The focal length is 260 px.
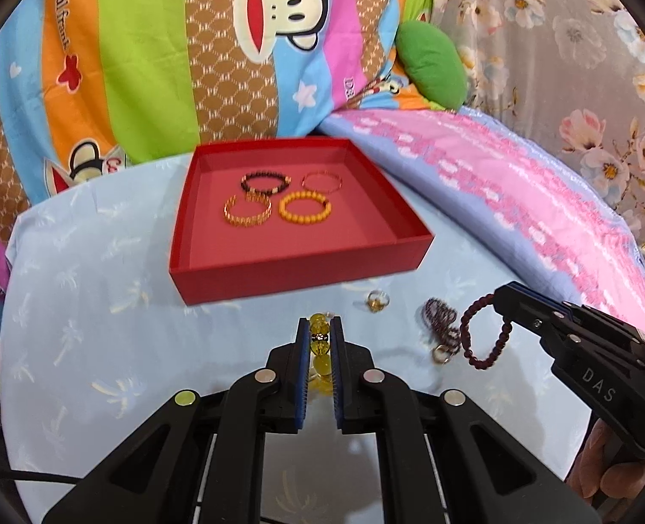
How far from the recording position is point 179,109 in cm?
31.4

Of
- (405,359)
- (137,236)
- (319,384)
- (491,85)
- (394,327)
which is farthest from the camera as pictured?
(491,85)

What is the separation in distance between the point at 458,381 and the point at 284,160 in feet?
1.215

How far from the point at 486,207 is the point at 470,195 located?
0.033 meters

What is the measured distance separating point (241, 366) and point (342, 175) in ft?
1.021

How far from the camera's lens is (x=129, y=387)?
0.501ft

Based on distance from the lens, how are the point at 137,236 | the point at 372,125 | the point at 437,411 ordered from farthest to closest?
1. the point at 372,125
2. the point at 137,236
3. the point at 437,411

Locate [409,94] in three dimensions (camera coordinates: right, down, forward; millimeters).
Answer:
(258, -491, 627)

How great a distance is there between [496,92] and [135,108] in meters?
1.149

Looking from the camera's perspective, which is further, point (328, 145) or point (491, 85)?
point (491, 85)

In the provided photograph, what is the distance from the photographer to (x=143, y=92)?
0.258 m

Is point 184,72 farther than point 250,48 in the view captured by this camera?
No

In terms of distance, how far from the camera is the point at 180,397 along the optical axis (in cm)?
6.1

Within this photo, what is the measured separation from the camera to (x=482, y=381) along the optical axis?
0.193 meters

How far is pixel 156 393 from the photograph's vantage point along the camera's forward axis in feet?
0.515

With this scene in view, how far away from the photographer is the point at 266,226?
294 mm

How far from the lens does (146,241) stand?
256 millimetres

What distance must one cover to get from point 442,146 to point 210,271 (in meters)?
0.494

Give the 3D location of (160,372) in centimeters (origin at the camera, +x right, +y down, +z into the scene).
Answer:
(-13.0, 9.0, 16.9)

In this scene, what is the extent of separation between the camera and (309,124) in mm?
464

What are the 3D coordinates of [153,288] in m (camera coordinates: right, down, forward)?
(-0.165, 0.027, 0.219)

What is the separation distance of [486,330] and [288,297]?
208 mm

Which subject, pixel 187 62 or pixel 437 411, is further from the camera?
pixel 187 62
